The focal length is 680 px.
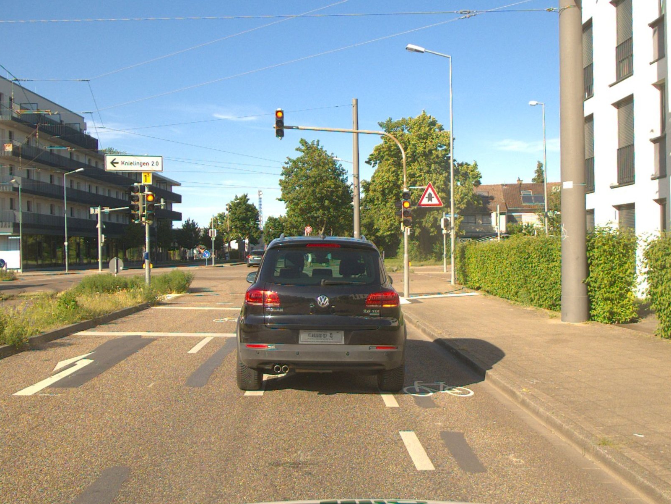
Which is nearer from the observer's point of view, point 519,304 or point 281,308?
point 281,308

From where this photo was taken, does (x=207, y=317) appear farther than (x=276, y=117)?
No

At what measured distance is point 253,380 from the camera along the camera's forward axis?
724 cm

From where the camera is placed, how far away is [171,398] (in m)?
6.98

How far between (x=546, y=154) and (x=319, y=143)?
130 feet

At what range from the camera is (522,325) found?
41.4 feet

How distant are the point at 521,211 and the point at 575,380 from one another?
6979 centimetres

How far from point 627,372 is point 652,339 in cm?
286

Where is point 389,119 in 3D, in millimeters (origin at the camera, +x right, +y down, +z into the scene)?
(5306, -12403, 66409)

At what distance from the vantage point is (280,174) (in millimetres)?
71076

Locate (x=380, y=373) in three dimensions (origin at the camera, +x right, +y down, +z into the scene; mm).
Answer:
(487, 1266, 7424)

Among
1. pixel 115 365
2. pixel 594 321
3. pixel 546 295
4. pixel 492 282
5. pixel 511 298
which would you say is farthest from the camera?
pixel 492 282

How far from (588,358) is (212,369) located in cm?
483

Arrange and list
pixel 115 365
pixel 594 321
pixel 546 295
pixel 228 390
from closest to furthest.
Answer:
1. pixel 228 390
2. pixel 115 365
3. pixel 594 321
4. pixel 546 295

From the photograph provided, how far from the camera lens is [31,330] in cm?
1157

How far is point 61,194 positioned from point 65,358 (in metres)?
67.9

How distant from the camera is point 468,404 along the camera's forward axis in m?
6.82

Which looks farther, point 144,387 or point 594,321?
point 594,321

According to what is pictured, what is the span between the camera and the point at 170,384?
772 cm

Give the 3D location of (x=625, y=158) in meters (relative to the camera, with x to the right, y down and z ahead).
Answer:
(8.37, -2.57, 19.53)

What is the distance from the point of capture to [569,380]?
24.6 ft

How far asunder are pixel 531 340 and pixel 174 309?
1000cm

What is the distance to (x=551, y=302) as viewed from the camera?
15.3 metres
